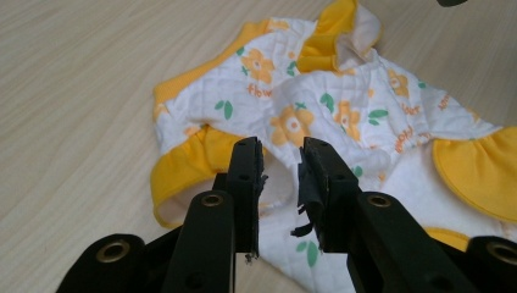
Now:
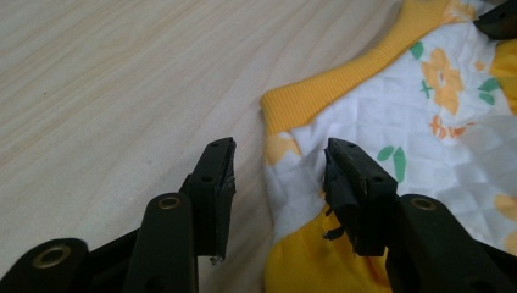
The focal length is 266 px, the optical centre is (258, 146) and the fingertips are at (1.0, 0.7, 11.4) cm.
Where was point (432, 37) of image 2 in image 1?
[250, 43]
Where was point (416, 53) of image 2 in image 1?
[239, 52]
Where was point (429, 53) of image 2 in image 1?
[248, 51]
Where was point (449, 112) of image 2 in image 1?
[264, 82]
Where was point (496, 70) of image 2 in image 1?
[301, 55]
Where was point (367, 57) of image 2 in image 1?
[214, 60]
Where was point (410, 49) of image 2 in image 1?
[236, 51]
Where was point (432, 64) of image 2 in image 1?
[249, 57]
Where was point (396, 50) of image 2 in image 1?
[230, 53]
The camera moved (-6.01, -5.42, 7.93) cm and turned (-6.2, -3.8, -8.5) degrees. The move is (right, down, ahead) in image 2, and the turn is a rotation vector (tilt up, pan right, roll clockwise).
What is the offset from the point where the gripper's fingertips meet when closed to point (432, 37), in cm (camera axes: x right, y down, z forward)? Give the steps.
In image 1: (250, 43)
Lens distortion: small
Without the rotation = (250, 43) rotated by (6.2, 3.8, 8.5) degrees = (286, 9)
Disparity in x = 286 - 432 = -146 px
Pixels from centre = 286 - 258 = 28 px
Depth = (focal length × move right - pixels from centre × move ahead) / disparity = (266 × (-6.01) - 28 × 7.93) / (-146) = (-1598.66 - 222.04) / (-146) = -1820.7 / (-146) = 12.5 cm
Right of the camera = (x - centre x) × depth / focal length = (432 - 258) × 12.5 / 266 = 8.2 cm
Down from the camera = (y - centre y) × depth / focal length = (37 - 146) × 12.5 / 266 = -5.1 cm
Offset = (right, down, depth) - fingertips = (8.2, -5.1, 12.5) - (1.0, 0.7, 11.4) = (7.2, -5.8, 1.1) cm
Between the fingers? no
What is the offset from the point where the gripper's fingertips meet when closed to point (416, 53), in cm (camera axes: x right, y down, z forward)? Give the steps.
In image 1: (239, 52)
Lens distortion: small
Without the rotation = (239, 52) rotated by (6.2, 3.8, 8.5) degrees = (273, 18)
Disparity in x = 273 - 416 = -143 px
Pixels from centre = 273 - 258 = 15 px
Depth = (focal length × move right - pixels from centre × move ahead) / disparity = (266 × (-6.01) - 15 × 7.93) / (-143) = (-1598.66 - 118.95) / (-143) = -1717.61 / (-143) = 12.0 cm
Right of the camera = (x - centre x) × depth / focal length = (416 - 258) × 12.0 / 266 = 7.1 cm
Down from the camera = (y - centre y) × depth / focal length = (53 - 146) × 12.0 / 266 = -4.2 cm
Offset = (right, down, depth) - fingertips = (7.1, -4.2, 12.0) - (1.0, 0.7, 11.4) = (6.1, -4.9, 0.6) cm
Between the fingers? no
